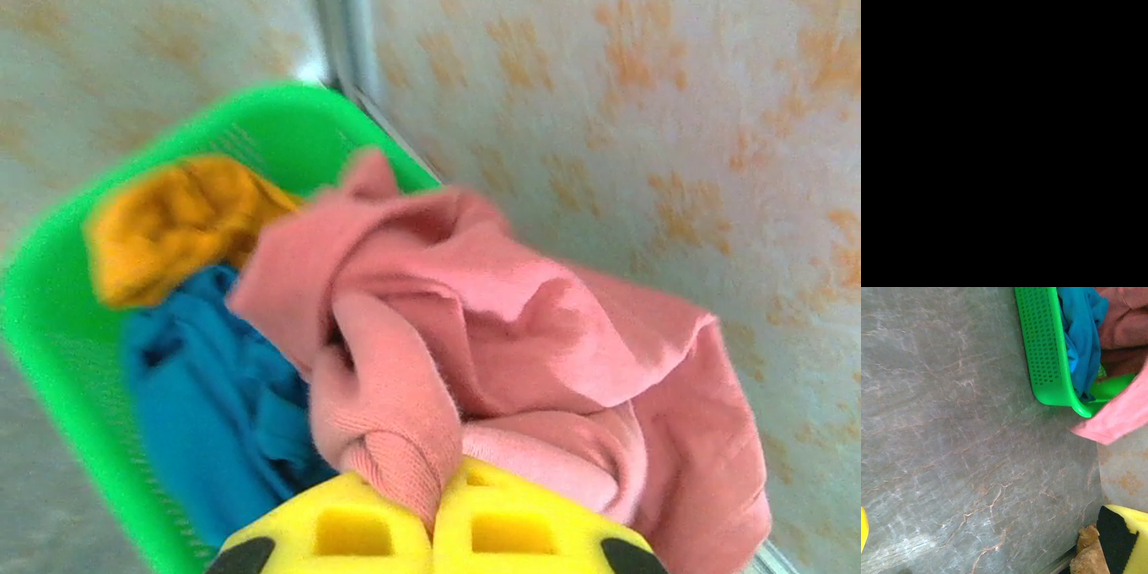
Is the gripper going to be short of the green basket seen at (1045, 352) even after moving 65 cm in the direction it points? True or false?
false
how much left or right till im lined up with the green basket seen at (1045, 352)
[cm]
right: 10.1
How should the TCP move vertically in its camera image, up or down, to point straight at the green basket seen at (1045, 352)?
up
